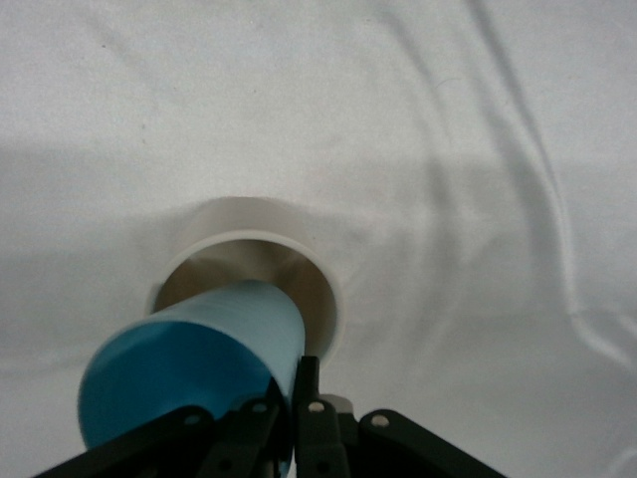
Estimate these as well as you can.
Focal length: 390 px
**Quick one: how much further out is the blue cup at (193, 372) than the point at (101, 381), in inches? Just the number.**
2.2

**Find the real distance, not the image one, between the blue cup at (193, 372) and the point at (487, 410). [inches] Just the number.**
10.9

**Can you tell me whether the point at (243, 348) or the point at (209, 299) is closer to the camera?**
point at (209, 299)

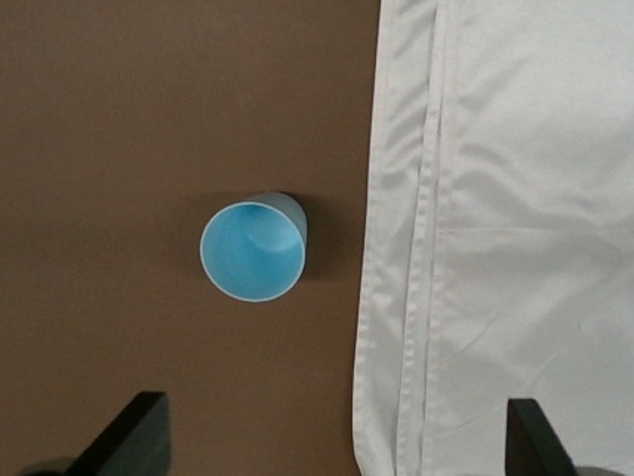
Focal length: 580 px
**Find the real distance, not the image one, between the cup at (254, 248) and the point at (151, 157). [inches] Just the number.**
4.5

